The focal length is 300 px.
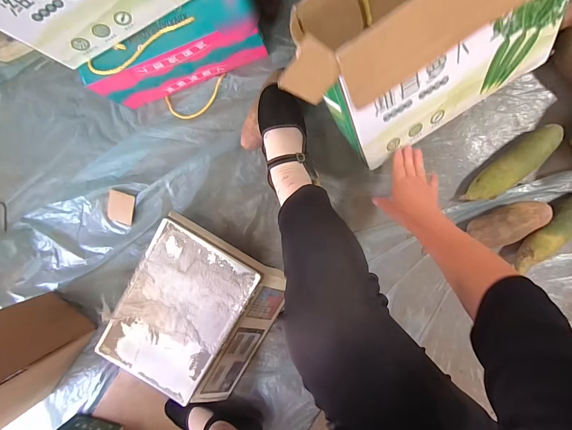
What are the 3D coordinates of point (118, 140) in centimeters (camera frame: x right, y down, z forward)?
(-39.3, -17.4, 73.5)

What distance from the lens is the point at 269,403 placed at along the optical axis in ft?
2.354

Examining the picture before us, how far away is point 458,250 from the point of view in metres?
0.373

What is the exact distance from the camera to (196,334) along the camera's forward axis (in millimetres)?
617

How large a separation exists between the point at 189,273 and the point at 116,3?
46.9 centimetres

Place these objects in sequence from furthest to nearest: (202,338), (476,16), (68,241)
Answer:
(68,241) > (202,338) > (476,16)

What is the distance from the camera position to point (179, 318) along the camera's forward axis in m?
0.621

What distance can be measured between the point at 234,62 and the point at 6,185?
0.678 meters

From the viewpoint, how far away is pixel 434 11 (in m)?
0.381

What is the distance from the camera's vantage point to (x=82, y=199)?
738 mm

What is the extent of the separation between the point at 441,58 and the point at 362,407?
1.564 feet

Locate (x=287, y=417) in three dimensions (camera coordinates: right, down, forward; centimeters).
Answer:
(0.5, 50.5, 72.5)

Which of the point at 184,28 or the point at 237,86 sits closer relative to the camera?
the point at 184,28

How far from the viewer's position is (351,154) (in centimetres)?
65.7

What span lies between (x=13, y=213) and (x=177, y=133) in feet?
1.665

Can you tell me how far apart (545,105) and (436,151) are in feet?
0.729

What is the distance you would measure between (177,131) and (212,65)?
0.160 m

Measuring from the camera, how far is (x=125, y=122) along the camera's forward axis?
0.727 meters

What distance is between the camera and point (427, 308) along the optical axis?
2.132 ft

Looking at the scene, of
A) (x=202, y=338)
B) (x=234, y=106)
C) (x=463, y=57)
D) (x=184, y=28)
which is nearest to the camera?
(x=463, y=57)

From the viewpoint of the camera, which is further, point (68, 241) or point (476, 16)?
point (68, 241)

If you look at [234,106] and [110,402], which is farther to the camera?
[110,402]

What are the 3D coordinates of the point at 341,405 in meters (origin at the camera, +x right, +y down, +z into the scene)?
(0.059, 0.205, 0.311)
